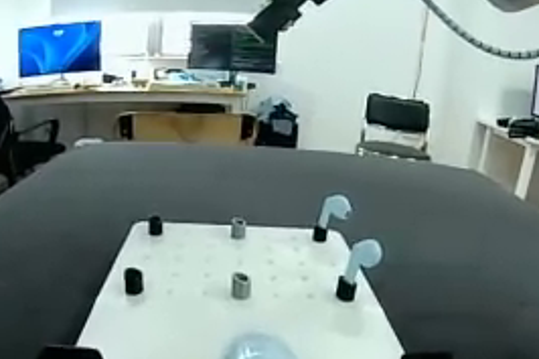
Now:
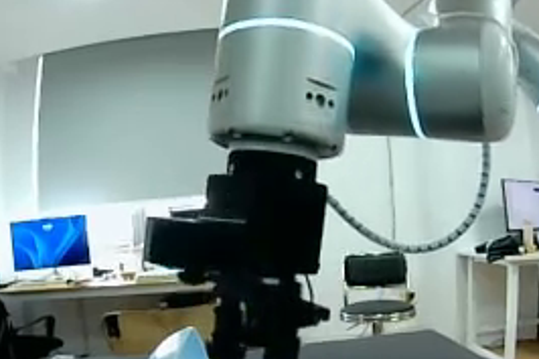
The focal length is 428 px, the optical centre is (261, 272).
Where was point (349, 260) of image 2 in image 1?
[373, 98]
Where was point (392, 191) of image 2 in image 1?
[422, 46]
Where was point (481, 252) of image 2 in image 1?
[502, 125]
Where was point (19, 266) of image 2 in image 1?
[24, 73]
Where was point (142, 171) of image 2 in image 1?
out of view
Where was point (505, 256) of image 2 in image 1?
[526, 136]
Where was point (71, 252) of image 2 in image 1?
[82, 58]
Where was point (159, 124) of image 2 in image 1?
out of view
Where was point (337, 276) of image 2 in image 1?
[358, 113]
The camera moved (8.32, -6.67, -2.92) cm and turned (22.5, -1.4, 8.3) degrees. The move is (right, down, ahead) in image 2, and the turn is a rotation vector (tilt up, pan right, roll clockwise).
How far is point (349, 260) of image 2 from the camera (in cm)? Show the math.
Same point in image 1: (373, 98)
Lens distortion: too large to triangulate
Depth ≈ 210.8 cm
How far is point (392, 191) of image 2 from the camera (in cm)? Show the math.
Same point in image 1: (422, 46)
Lens distortion: too large to triangulate
Depth ≈ 288.8 cm
